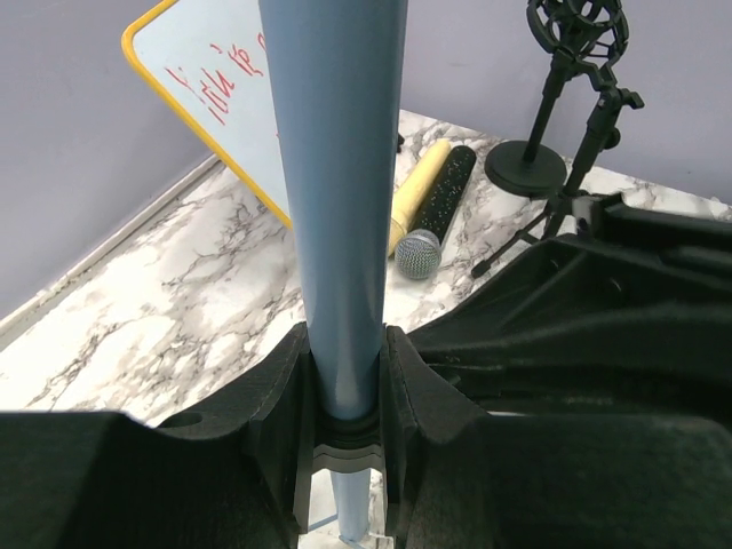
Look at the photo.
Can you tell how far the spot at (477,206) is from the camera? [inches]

That's 23.1 in.

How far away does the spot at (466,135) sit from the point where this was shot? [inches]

Estimated at 27.1 in.

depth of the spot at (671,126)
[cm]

It's about 59.3 cm away.

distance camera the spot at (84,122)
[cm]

46.2 cm from the camera.

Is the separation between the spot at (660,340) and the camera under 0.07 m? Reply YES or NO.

NO

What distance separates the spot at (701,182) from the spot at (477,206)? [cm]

approx 32.9 cm

